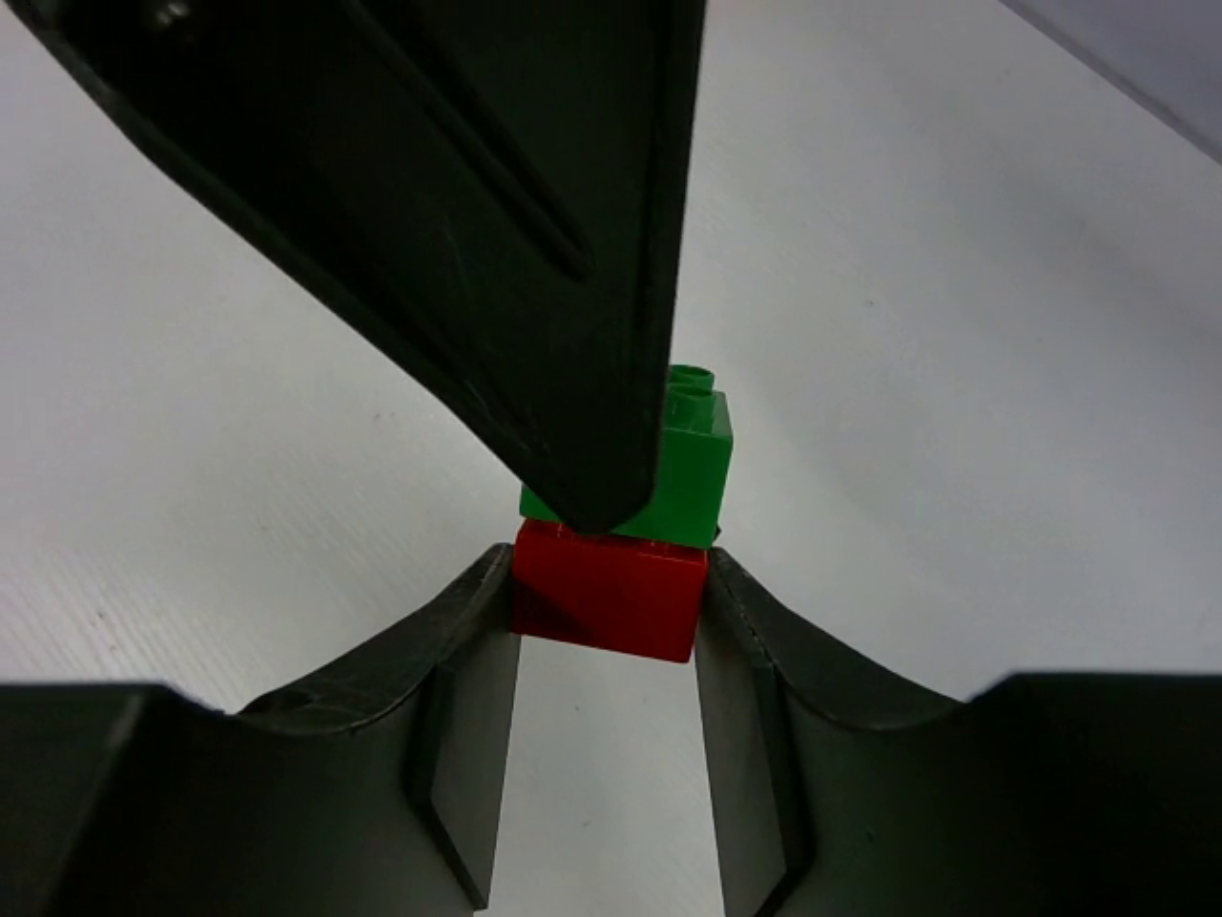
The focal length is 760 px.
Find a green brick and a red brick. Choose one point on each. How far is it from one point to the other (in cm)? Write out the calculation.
Green brick: pixel (692, 469), depth ≈ 11.8 cm
Red brick: pixel (613, 589), depth ≈ 12.3 cm
Gap in the image plane ≈ 2.3 cm
Depth gap = 12.3 − 11.8 = 0.5 cm
Distance = √(gap in the image plane² + depth gap²) = √(2.3² + 0.5²) = 2.4 cm
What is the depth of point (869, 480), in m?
0.340
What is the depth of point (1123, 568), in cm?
33.0
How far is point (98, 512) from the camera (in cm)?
32.4
